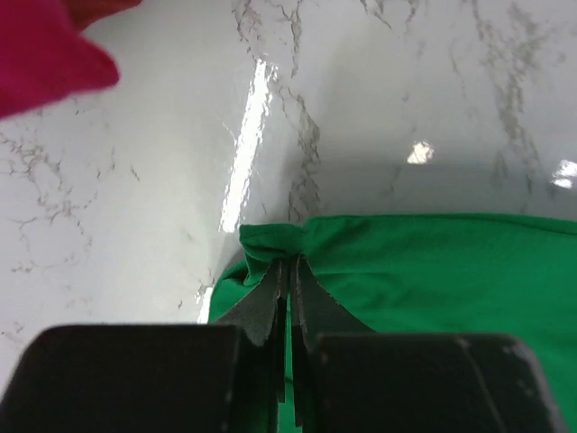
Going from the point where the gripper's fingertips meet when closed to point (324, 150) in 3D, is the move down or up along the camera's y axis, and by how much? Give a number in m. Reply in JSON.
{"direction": "up", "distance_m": 0.053}

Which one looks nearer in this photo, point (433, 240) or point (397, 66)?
point (397, 66)

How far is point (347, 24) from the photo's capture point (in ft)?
0.50

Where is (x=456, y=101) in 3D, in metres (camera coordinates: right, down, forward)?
(0.075, -0.054, 0.162)

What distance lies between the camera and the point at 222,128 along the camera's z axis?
6.98 inches

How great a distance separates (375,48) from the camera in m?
0.15

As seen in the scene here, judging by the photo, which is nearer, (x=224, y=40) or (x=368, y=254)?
(x=224, y=40)

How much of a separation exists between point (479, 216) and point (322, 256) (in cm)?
8.4

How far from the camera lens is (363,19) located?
0.493 ft

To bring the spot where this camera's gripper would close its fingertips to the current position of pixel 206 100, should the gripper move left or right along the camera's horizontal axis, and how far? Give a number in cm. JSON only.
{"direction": "left", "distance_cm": 4.1}

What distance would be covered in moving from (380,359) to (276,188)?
16.1 cm

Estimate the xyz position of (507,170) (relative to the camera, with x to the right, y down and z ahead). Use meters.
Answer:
(0.106, -0.023, 0.174)

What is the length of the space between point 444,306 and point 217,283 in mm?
137

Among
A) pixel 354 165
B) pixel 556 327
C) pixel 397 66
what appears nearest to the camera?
pixel 397 66

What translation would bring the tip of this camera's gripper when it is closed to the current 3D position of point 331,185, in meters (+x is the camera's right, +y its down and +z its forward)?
(0.021, -0.036, 0.037)

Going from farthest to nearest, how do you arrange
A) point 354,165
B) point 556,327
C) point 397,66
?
point 556,327, point 354,165, point 397,66

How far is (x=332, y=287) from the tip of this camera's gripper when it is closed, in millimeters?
65

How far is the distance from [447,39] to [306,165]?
84 mm

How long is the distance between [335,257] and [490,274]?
86 mm

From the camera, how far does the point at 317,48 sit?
0.515ft

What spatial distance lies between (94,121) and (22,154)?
0.05 metres

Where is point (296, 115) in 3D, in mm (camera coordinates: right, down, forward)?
(1, -49, 171)

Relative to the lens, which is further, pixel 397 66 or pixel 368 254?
pixel 368 254

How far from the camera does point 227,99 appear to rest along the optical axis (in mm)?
171

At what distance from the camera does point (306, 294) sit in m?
0.10

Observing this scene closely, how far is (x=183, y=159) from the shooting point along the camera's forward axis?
187 mm

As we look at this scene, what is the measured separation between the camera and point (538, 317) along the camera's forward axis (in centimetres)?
20.9
